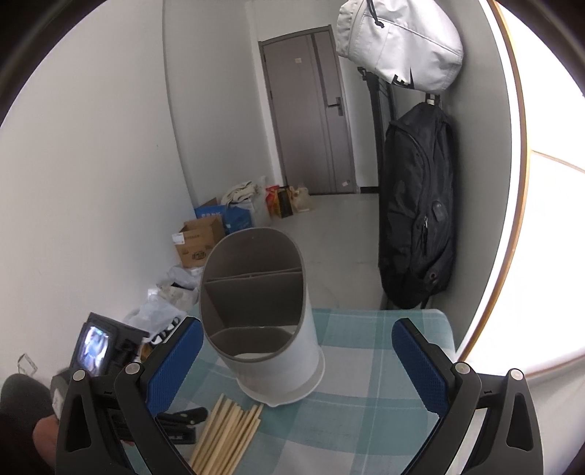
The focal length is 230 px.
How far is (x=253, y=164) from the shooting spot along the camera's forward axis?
2.045m

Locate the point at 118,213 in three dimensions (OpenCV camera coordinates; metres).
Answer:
(-0.860, -0.193, 0.803)

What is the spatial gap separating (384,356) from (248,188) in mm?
1387

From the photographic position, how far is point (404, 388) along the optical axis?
0.685 ft

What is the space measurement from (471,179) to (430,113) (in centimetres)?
15.5

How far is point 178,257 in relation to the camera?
119.6cm

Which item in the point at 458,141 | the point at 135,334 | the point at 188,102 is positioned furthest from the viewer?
the point at 188,102

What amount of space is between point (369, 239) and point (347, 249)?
0.183 meters

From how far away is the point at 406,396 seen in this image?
0.199 meters

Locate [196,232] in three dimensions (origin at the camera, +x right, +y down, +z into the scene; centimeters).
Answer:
(-53.4, -11.0, 107.3)

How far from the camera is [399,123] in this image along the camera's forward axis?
1.217 ft

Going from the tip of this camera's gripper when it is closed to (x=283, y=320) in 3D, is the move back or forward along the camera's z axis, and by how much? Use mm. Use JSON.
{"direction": "forward", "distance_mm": 104}

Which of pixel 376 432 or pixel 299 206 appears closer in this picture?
pixel 376 432

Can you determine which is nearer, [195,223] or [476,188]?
[476,188]

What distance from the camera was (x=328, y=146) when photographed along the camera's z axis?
2.218m

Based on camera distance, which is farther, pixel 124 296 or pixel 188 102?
pixel 188 102

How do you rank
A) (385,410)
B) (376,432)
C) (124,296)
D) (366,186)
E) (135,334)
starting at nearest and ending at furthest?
1. (135,334)
2. (376,432)
3. (385,410)
4. (124,296)
5. (366,186)

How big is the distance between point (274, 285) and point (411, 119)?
41.2 cm

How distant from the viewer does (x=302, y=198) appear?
80.37 inches

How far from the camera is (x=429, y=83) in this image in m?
0.261

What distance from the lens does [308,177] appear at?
2.476m

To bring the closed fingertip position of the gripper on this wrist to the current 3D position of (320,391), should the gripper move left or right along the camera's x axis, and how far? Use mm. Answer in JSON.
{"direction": "right", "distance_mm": 23}

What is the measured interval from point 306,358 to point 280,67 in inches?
105.96

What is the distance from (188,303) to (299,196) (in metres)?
1.386

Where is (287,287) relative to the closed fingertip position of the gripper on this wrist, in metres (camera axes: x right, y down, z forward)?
(-0.013, -0.004, 0.084)

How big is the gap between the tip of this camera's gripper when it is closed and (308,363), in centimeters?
11.5

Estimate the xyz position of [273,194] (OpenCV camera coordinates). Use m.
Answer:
(-0.232, -0.516, 1.923)
